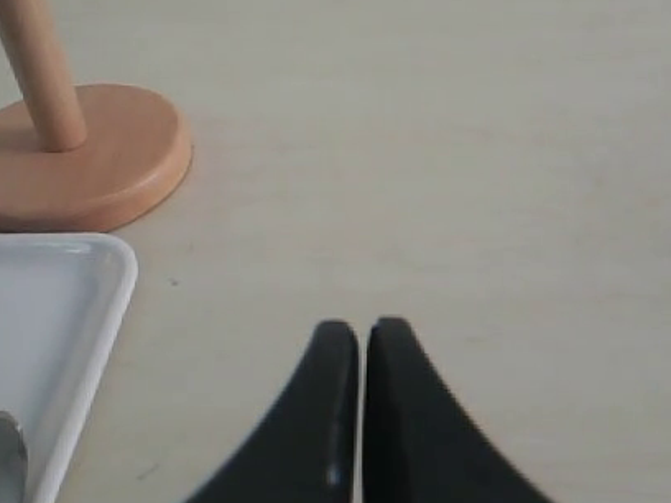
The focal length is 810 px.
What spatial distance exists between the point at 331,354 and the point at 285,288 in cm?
27.5

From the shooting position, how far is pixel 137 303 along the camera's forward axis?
379mm

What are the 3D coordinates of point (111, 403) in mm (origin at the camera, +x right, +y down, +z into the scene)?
(-89, 60, 338)

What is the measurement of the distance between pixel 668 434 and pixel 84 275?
261 millimetres

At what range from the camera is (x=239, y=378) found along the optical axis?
0.341 m

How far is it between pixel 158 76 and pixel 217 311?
0.230 metres

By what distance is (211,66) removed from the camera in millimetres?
545

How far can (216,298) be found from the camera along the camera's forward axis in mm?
377

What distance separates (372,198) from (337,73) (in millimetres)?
137

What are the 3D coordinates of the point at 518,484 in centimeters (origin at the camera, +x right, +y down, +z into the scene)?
(1.7, 2.2, 7.8)

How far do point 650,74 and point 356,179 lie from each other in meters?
0.208

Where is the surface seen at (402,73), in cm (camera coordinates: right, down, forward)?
(4.3, -11.6, 51.8)

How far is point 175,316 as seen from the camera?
371 mm

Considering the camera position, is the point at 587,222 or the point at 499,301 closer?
the point at 499,301

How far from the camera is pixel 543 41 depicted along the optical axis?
536 millimetres

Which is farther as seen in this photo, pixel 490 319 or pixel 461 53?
pixel 461 53

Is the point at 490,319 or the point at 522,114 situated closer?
the point at 490,319

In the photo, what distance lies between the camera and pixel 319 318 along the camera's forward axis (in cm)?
36.3

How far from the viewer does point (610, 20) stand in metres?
0.552

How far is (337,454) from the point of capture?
0.273ft

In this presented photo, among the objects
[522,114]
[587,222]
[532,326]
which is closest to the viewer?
[532,326]

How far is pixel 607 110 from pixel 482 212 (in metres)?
0.123

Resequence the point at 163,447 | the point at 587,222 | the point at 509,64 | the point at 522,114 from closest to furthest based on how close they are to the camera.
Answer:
1. the point at 163,447
2. the point at 587,222
3. the point at 522,114
4. the point at 509,64
